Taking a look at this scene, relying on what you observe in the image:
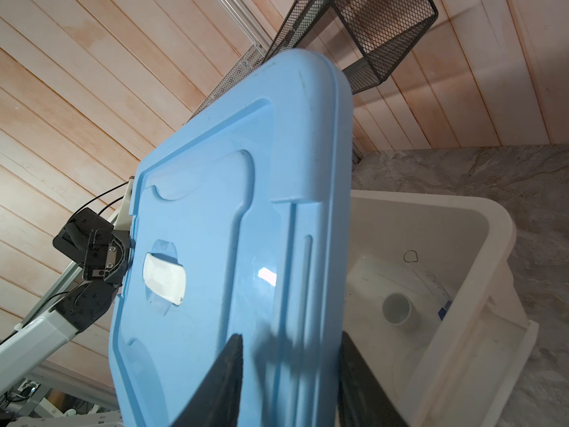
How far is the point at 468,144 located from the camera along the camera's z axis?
45.8 centimetres

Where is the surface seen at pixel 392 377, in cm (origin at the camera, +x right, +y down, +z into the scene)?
(14.7, 20.8, 32.5)

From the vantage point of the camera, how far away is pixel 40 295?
2.096ft

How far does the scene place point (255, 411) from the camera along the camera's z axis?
0.088m

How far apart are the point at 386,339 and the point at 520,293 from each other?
17.5 cm

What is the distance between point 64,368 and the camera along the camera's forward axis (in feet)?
2.240

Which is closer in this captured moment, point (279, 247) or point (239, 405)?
point (239, 405)

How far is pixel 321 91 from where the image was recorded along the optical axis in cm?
8.9

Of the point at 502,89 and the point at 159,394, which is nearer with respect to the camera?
the point at 159,394

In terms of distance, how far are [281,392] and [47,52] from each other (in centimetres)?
82.8

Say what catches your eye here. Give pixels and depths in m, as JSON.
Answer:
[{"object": "white bin", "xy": [495, 258], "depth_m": 0.160}]

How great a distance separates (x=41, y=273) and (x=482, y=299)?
904mm

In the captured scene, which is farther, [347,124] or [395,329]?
[395,329]

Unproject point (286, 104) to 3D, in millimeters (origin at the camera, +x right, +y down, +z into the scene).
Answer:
(1, -42, 96)

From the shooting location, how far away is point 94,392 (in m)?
0.690

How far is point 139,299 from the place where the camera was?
0.245 m

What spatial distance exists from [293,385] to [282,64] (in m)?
0.115

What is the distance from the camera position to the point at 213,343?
12.6 cm
